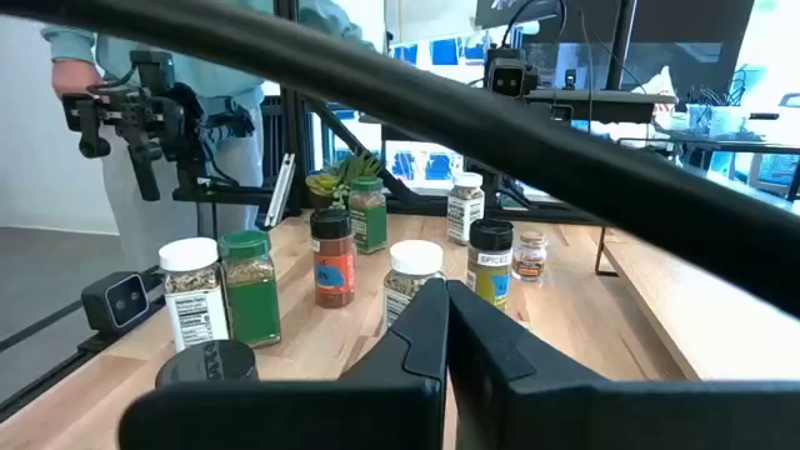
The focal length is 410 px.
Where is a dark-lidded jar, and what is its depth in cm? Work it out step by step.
Pixel: (331, 230)
Edges: (330, 209), (337, 306)
Span in pixels = sqrt((337 - 330)^2 + (306 - 209)^2) = 97 px
Actual span: about 11.0 cm
Distance from the camera = focal length * actual span / span in pixels = 410 * 11.0 / 97 = 46.5 cm
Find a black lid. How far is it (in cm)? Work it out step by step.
Pixel: (490, 231)
Edges: (470, 235), (513, 235)
Span in pixels = 513 - 470 = 43 px
Actual span: about 4.1 cm
Distance from the camera = focal length * actual span / span in pixels = 410 * 4.1 / 43 = 39.1 cm
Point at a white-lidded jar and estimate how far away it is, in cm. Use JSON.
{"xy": [188, 255], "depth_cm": 33.3}
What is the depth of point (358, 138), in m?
0.787
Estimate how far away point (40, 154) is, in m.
2.557
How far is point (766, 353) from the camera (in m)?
0.319
